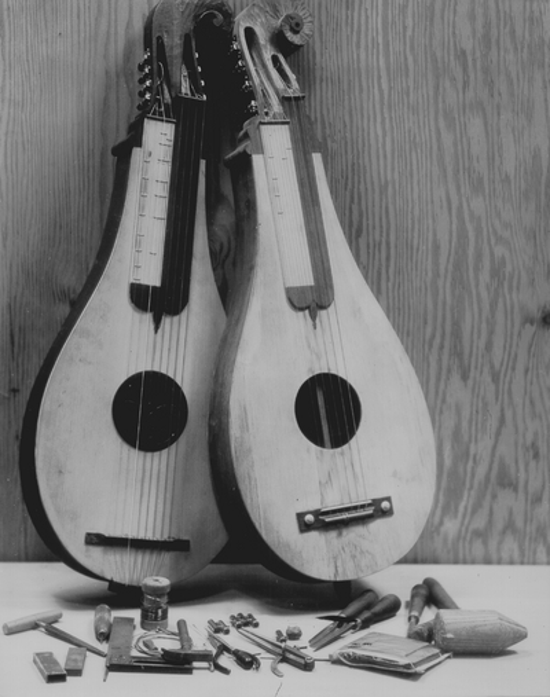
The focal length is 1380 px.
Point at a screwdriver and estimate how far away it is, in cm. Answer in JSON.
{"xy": [365, 619], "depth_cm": 209.6}
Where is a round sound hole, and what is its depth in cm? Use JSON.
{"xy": [150, 411], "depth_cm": 219.2}
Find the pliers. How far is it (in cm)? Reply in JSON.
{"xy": [234, 653], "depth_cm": 193.6}
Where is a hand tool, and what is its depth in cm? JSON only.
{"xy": [466, 627], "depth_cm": 198.5}
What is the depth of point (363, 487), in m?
2.174
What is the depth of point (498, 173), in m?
2.498
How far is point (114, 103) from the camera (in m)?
2.391
